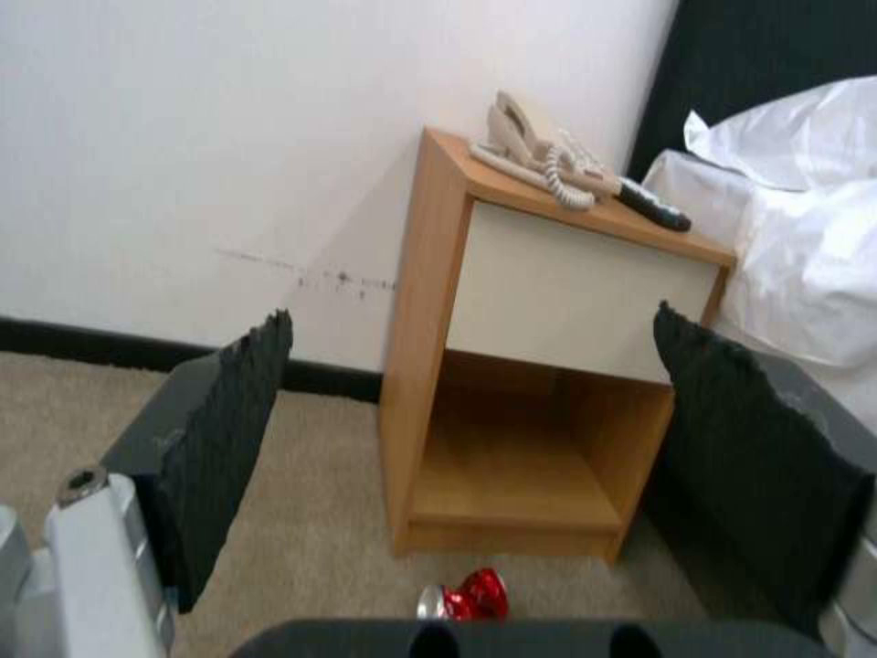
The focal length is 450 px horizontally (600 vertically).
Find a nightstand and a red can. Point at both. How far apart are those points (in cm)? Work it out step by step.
Nightstand: at (528, 394), depth: about 97.3 cm
Red can: at (480, 599), depth: about 62.0 cm
Offset across the image: about 22.3 cm
Depth offset = 97.3 - 62.0 = 35.3 cm
Total distance = sqrt(offset across the image^2 + depth offset^2) = sqrt(22.3^2 + 35.3^2) = 41.8 cm
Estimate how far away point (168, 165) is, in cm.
73.3
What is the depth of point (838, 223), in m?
0.473
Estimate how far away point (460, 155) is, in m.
0.621
